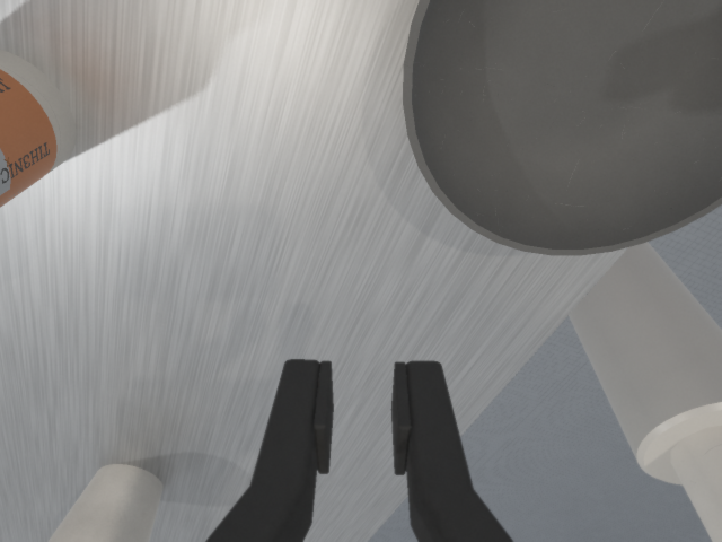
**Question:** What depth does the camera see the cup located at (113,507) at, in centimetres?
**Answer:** 33.7 centimetres

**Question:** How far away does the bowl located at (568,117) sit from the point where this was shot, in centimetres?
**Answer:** 18.5 centimetres

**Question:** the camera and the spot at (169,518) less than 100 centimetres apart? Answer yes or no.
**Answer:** Yes

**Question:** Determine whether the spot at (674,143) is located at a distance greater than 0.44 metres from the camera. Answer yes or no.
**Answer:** No

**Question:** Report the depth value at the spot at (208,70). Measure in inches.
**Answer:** 7.3 inches

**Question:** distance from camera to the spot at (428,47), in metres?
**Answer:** 0.155 metres

